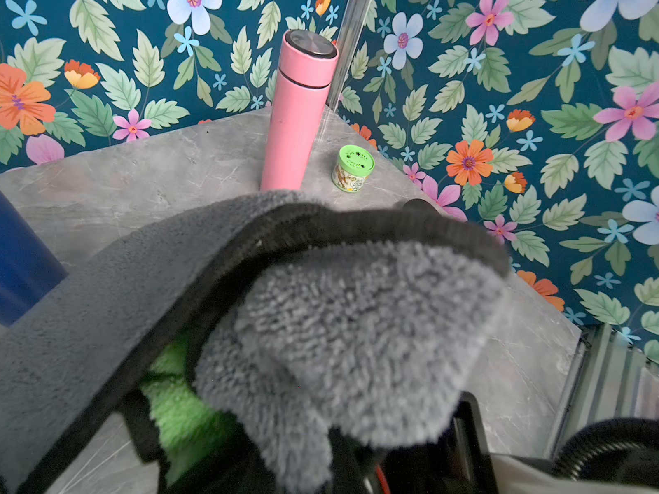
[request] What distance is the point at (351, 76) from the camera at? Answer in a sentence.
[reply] The z-distance from the camera to the point at (351, 76) is 64.9 cm.
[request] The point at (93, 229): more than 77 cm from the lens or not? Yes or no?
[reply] no
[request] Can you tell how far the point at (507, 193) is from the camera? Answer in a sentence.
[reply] From the viewpoint of this photo, the point at (507, 193) is 53.1 cm away.
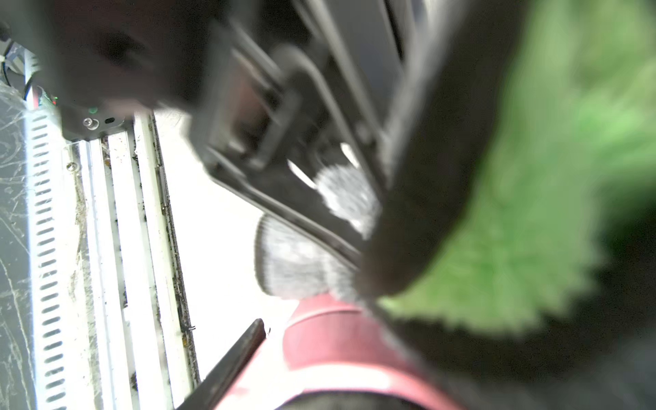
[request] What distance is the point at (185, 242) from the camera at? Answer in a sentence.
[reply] The z-distance from the camera to the point at (185, 242) is 25.2 cm.
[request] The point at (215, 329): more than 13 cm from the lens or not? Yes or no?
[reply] yes
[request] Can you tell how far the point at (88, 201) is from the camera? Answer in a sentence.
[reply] From the viewpoint of this photo, the point at (88, 201) is 25.7 cm away.
